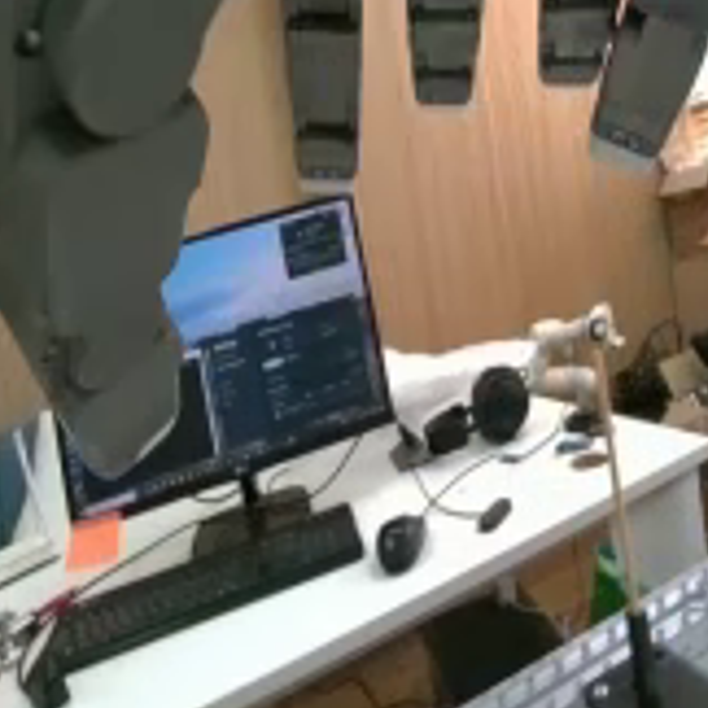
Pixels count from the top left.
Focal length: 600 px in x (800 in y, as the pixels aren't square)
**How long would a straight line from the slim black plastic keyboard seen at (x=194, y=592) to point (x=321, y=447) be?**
About 0.281 metres.

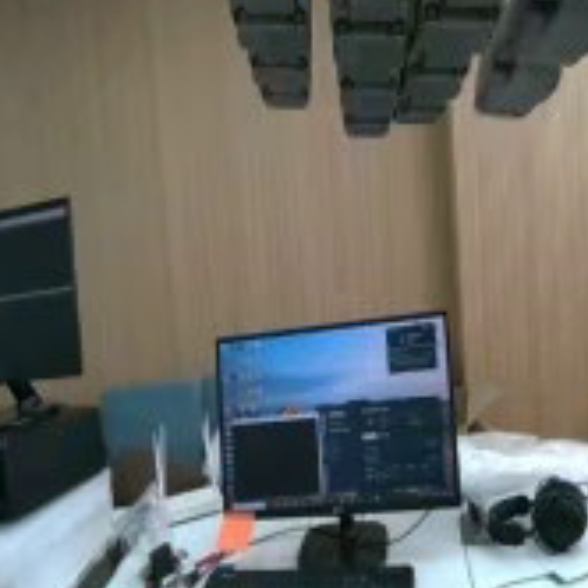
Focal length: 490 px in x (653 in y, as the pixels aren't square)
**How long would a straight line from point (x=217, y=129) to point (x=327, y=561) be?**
About 2.220 metres.

